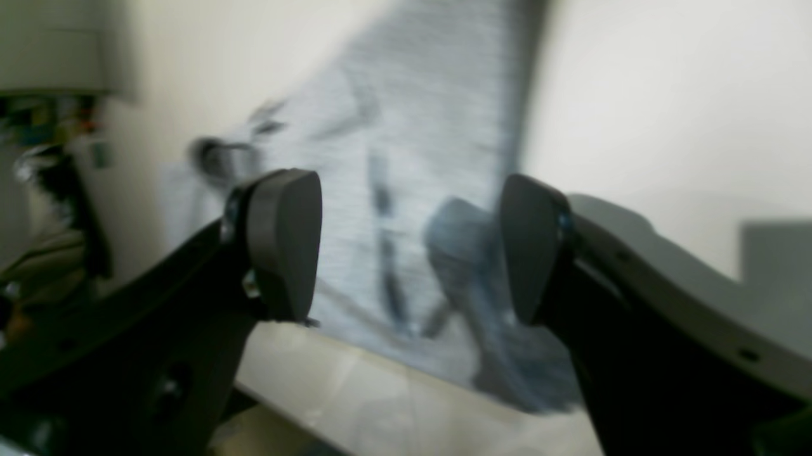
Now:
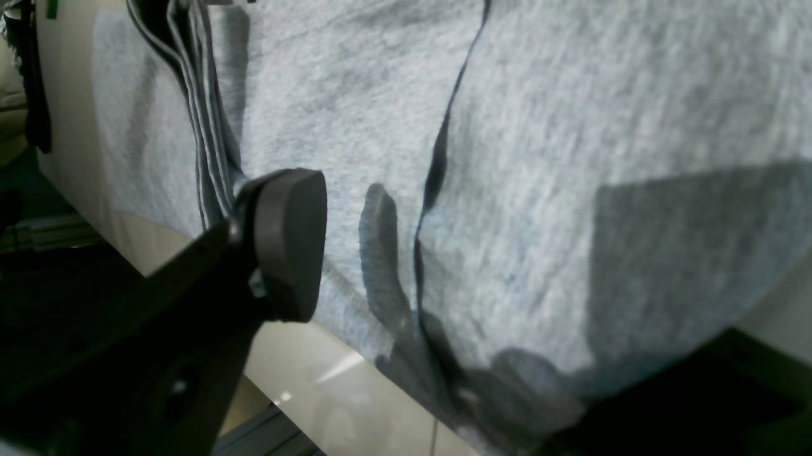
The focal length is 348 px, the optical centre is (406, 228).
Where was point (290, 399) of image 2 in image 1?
[323, 415]
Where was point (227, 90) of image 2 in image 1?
hidden
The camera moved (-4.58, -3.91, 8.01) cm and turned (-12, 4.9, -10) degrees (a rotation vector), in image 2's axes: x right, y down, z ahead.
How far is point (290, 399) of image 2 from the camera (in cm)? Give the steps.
Same point in image 1: (323, 415)
Lens distortion: small
Without the rotation = (323, 415) rotated by (12, -4.9, 10) degrees = (275, 315)
Shift in y = 315 - 399 = -84 px
Pixels from centre = 315 - 228 = 87 px
Depth = (focal length * move down - pixels from centre * move ahead) / shift = (348 * (-3.91) - 87 * 8.01) / (-84) = (-1360.68 - 696.87) / (-84) = -2057.55 / (-84) = 24.5 cm
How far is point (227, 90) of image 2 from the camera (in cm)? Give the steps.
Same point in image 1: hidden, so can't triangulate
Depth by eye ~ 16.0 cm
